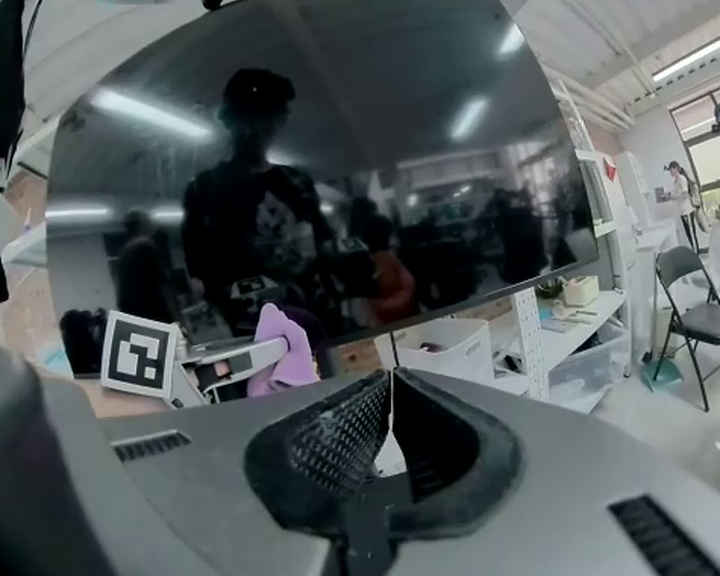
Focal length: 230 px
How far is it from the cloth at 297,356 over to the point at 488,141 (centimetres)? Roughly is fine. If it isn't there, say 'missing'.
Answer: ~42 cm
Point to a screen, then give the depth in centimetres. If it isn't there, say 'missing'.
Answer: 355,138, 28 cm
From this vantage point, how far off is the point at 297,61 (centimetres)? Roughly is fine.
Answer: ~25 cm
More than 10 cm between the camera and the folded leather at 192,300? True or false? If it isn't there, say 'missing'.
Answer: missing
